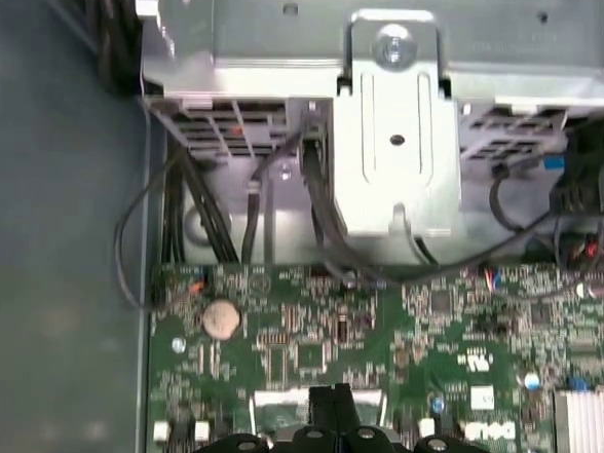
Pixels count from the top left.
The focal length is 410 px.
### Guess how far point (241, 45) is from the lens.
6.2 inches

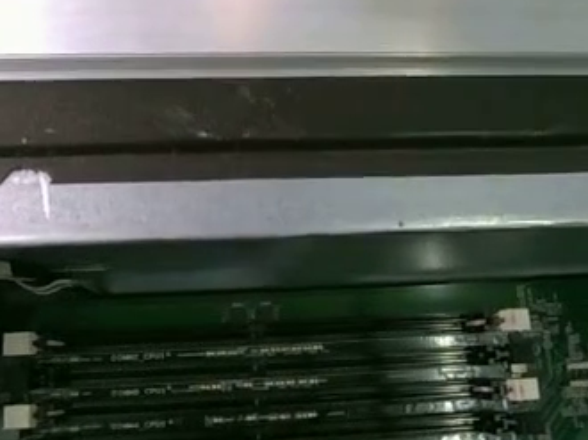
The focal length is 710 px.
### Guess how far point (18, 157) is from the lens.
3.0 inches

